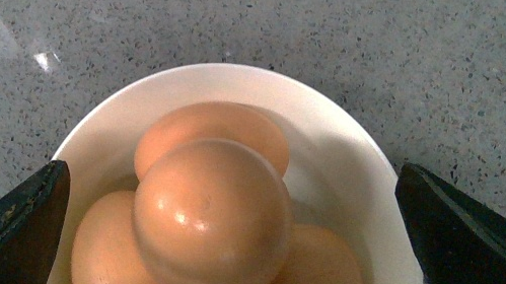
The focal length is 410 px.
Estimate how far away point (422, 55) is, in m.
0.20
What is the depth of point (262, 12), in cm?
22.5
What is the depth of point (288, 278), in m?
0.11
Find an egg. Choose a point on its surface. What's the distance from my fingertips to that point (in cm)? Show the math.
Where the fingertips would meet: pixel (226, 174), depth ≈ 10.0 cm
Egg: pixel (212, 218), depth ≈ 8.9 cm
Ahead = object depth − fingertip depth = 8.9 − 10.0 = -1.1 cm
Right of the fingertips ≈ -0.4 cm
Down from the fingertips ≈ 0.7 cm
Straight-line distance = √(ahead² + right² + down²) = √((-1.1)² + (-0.4)² + 0.7²) = 1.4 cm
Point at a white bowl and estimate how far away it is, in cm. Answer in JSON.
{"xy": [341, 180], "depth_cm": 14.0}
